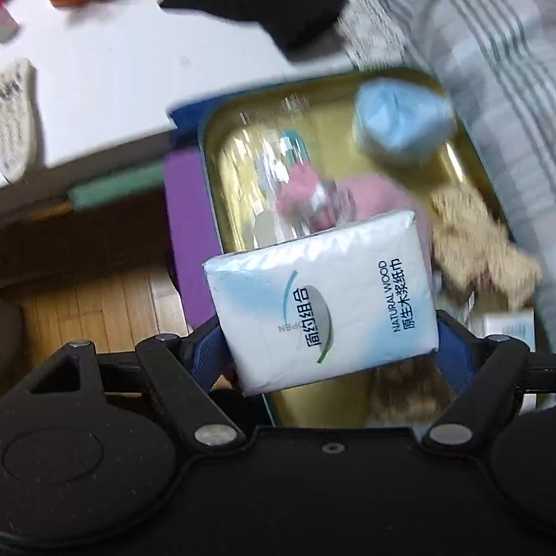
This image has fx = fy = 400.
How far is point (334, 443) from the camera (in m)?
0.064
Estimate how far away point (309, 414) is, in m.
0.247
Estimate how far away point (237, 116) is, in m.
0.293
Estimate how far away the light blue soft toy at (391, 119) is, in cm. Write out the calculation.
Real span: about 6.9 cm
Edges: (354, 117), (455, 124)
Span in the image = sqrt((455 - 354)^2 + (124 - 117)^2) = 101 px
Distance from the camera = focal length * real span / span in the image = 400 * 6.9 / 101 = 27.3 cm
